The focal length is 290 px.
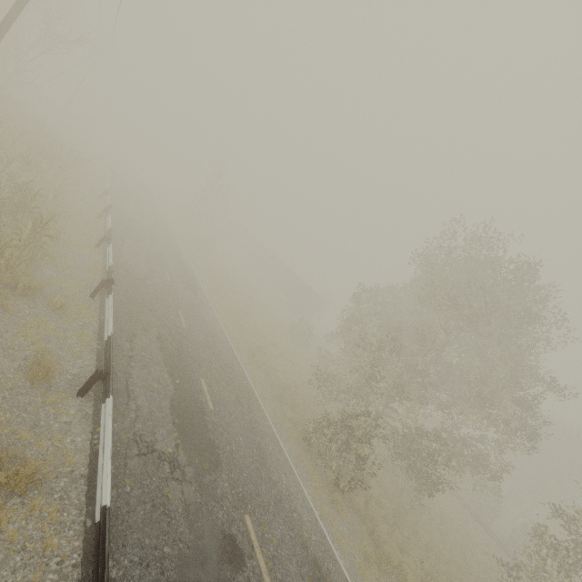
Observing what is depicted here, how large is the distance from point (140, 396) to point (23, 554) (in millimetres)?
4121

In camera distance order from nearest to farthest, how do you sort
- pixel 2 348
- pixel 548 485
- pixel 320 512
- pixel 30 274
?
1. pixel 2 348
2. pixel 30 274
3. pixel 320 512
4. pixel 548 485

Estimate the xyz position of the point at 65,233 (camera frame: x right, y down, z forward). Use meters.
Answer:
(-10.37, -2.66, 13.41)

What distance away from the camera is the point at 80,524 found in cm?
514

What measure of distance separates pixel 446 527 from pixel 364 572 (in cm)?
1265

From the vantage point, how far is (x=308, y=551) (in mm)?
8227

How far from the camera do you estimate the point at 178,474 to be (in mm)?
7172

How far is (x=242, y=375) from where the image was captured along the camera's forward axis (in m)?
14.7

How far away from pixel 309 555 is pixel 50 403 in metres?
7.82

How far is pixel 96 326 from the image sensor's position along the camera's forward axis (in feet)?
32.1

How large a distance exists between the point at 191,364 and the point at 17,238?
6944 millimetres

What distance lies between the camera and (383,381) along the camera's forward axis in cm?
1534

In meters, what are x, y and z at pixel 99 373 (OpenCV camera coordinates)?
(-4.71, 2.03, 7.16)

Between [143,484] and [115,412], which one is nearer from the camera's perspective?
[143,484]

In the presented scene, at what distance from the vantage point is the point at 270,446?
1119 centimetres

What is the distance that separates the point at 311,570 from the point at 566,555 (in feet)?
34.9

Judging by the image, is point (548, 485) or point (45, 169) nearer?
point (45, 169)

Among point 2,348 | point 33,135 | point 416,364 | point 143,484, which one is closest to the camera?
point 143,484

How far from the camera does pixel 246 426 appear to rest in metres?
11.0

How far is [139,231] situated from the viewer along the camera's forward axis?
863 inches

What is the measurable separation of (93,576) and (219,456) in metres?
4.54

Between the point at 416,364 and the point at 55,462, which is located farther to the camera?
the point at 416,364

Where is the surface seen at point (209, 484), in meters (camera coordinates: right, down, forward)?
(-2.12, 5.03, 7.57)
